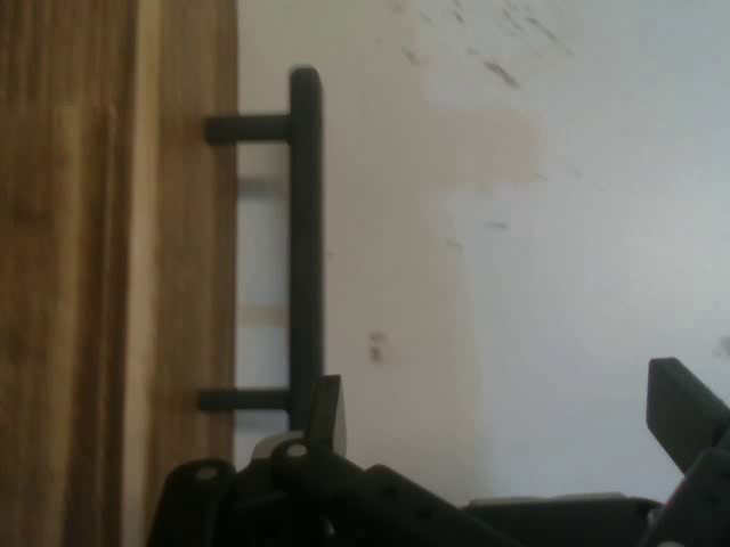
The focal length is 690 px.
quick q: pixel 663,270 under 200mm from the cam?
No.
quick q: the black bar handle seen at 305,228 under 200mm from the cam?
No.
What's the 3D distance the black bar handle seen at 305,228 to pixel 229,244? Answer in millimeters.
66
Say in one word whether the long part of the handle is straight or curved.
Straight
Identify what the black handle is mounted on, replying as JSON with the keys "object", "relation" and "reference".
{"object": "black handle", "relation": "on", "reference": "brown wooden surface"}
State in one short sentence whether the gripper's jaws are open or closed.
The gripper's jaws are open.
